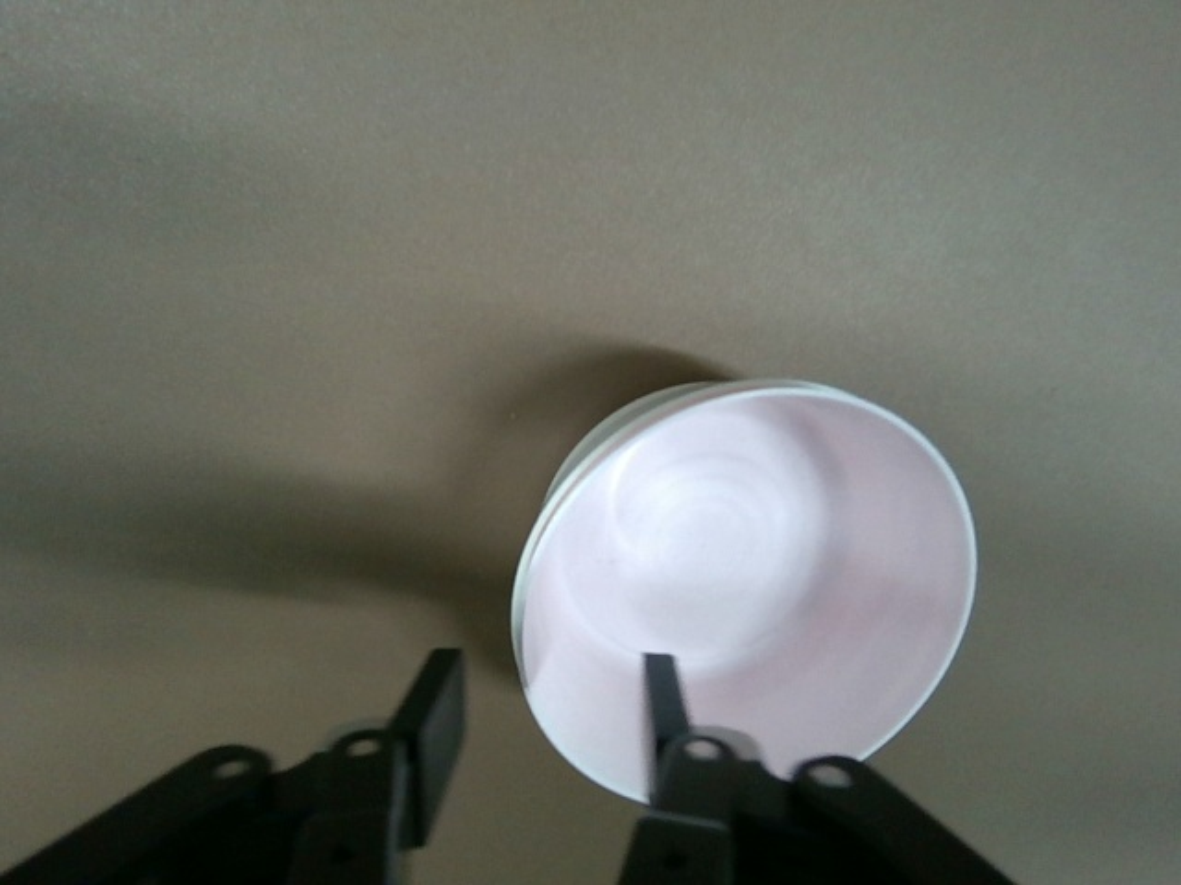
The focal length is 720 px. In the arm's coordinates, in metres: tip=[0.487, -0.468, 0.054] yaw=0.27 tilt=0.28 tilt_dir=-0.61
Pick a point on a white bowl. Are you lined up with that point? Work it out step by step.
White bowl: at (537, 554)
Spot straight below the gripper: (548, 705)
Gap right in the picture ≈ 0.000 m
Gap up in the picture ≈ 0.040 m
Picture right, in the arm's axes = (cos(yaw), sin(yaw)) = (cos(0.27), sin(0.27)) = (0.964, 0.267)
Picture up, in the arm's axes = (-sin(yaw), cos(yaw)) = (-0.267, 0.964)
Move = gap right × picture right + gap up × picture up = 0.000 × (0.964, 0.267) + 0.040 × (-0.267, 0.964) = (-0.011, 0.039) m
Target = tip + move = (0.487, -0.468) + (-0.011, 0.039) = (0.476, -0.429) m
Length of the move = √((-0.011)² + 0.039²) = 0.041 m
Lined up (within 0.02 m)? 0.041 ≥ 0.02, so no
